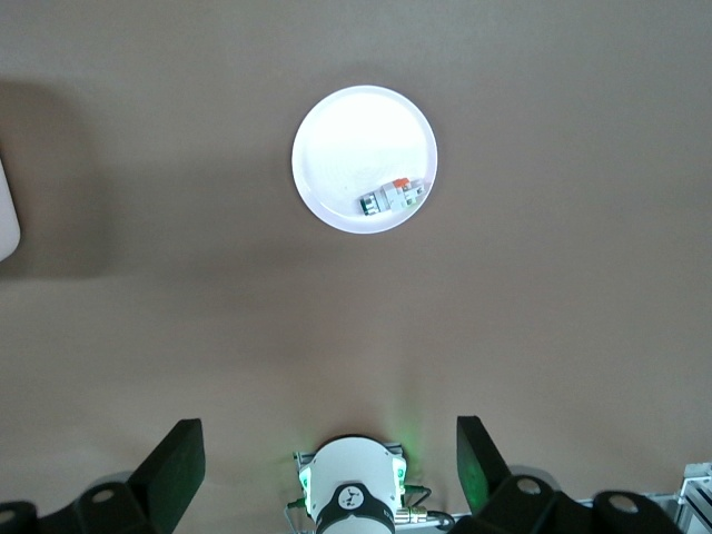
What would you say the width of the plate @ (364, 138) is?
about 18.3 cm
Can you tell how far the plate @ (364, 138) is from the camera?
about 54.8 cm
